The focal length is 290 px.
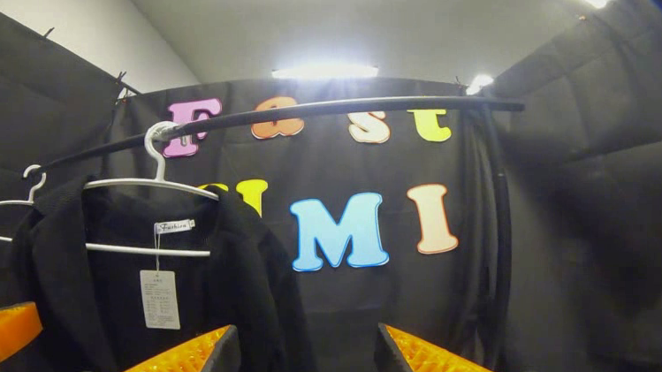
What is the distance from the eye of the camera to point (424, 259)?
38.44 inches

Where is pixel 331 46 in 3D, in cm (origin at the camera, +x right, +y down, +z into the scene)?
(2.5, -152.2, 241.1)

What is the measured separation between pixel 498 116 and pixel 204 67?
9.386ft

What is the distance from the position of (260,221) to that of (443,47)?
9.003 ft

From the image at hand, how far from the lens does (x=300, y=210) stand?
1.067m

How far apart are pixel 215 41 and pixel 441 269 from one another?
277.2cm

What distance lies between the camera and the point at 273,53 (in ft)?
8.165

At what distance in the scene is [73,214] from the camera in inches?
8.48

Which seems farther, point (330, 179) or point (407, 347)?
point (330, 179)

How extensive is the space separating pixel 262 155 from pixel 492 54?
2.606 meters

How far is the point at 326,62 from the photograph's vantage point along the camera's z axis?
2.643m

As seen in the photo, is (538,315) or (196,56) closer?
(538,315)

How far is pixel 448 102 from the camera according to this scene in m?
0.291

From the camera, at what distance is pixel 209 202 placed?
36.7 centimetres

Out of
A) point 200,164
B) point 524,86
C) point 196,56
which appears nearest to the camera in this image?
point 524,86

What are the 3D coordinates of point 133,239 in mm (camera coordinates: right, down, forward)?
(-254, 74, 293)

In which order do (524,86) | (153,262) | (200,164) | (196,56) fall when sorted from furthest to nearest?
(196,56) > (200,164) > (524,86) > (153,262)

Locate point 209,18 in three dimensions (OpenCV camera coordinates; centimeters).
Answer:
(-102.0, -172.7, 193.5)

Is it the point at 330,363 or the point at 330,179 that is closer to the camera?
the point at 330,363

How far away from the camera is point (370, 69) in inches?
105.63

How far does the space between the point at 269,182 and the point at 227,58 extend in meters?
2.196

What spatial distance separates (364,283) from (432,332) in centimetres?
35.0

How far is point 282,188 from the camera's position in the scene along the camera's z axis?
1107mm
